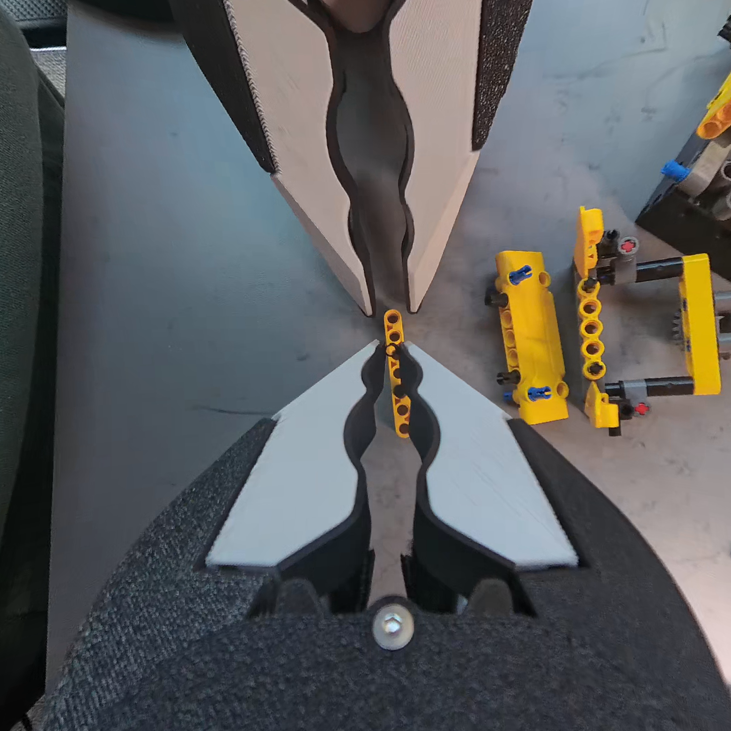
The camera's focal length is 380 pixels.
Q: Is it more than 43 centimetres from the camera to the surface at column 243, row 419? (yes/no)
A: No
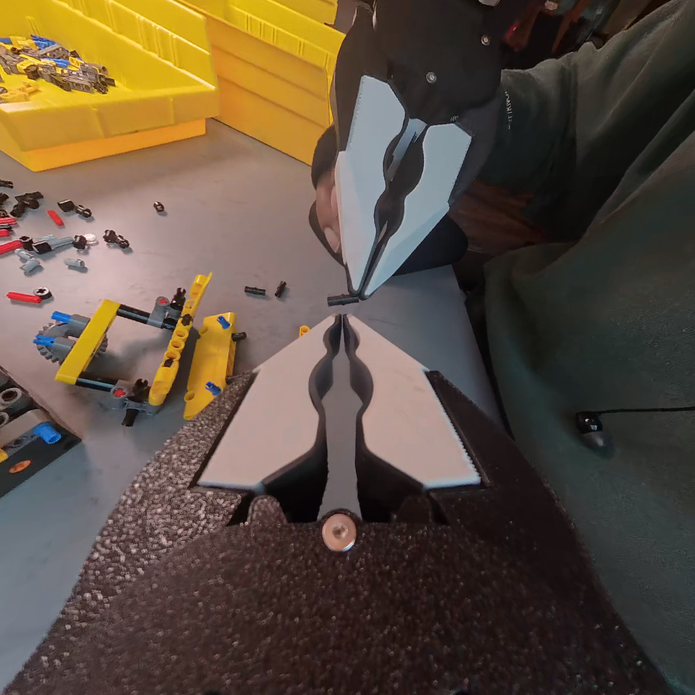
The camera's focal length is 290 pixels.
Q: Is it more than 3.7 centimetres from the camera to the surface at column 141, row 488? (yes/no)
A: Yes
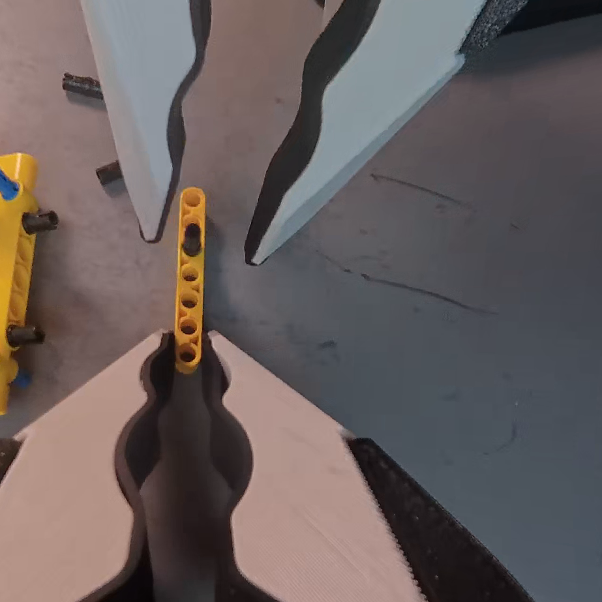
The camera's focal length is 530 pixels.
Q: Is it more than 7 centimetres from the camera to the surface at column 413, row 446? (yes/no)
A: Yes
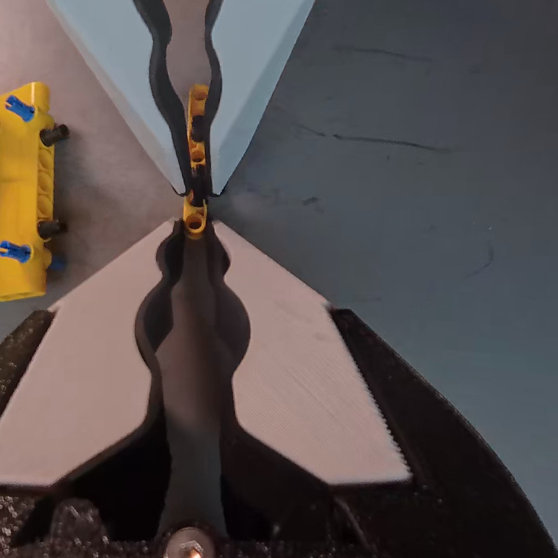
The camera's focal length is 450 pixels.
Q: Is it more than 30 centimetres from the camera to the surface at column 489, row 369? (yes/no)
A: No
